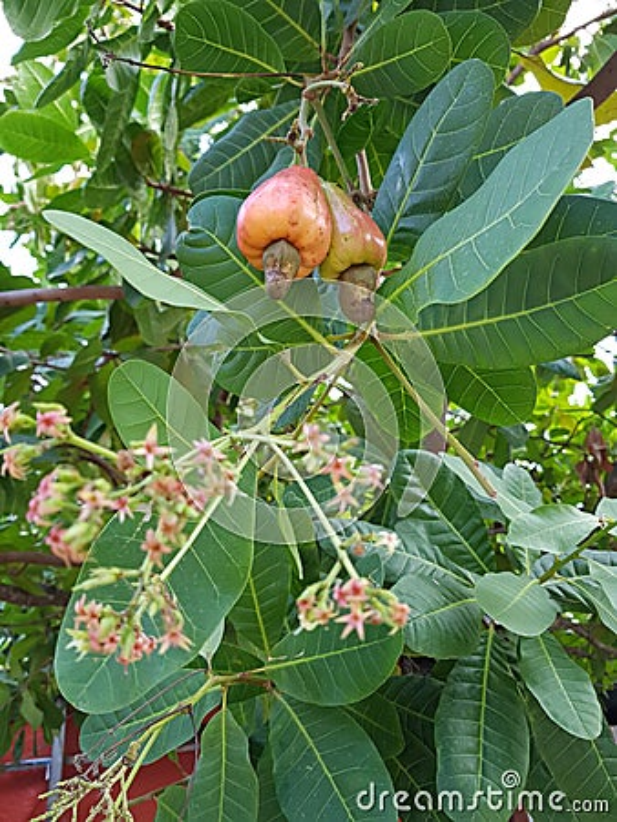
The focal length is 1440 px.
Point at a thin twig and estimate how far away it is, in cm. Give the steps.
Pixel: (199, 73)
Edges: (103, 57), (303, 75)
Apparent size = √((303 − 103)² + (75 − 57)²) = 201 px
Real size ≈ 15.6 cm
Distance from the camera = focal length × real size / apparent size = 1440 × 15.6 / 201 = 111.8 cm
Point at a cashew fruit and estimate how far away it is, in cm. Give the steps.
Pixel: (353, 254)
Edges: (340, 189), (362, 322)
Apparent size = √((362 − 340)² + (322 − 189)²) = 135 px
Real size ≈ 8.6 cm
Distance from the camera = focal length × real size / apparent size = 1440 × 8.6 / 135 = 91.7 cm
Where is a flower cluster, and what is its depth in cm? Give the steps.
Pixel: (128, 625)
Edges: (68, 632), (183, 620)
Apparent size = √((183 − 68)² + (632 − 620)²) = 116 px
Real size ≈ 5.7 cm
Distance from the camera = focal length × real size / apparent size = 1440 × 5.7 / 116 = 70.8 cm
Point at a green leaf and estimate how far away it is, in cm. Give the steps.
Pixel: (493, 216)
Edges: (404, 311), (590, 110)
Apparent size = √((590 − 404)² + (311 − 110)²) = 274 px
Real size ≈ 15.8 cm
Distance from the camera = focal length × real size / apparent size = 1440 × 15.8 / 274 = 83.0 cm
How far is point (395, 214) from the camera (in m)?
1.012
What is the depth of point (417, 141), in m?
0.996
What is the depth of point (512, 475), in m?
1.133
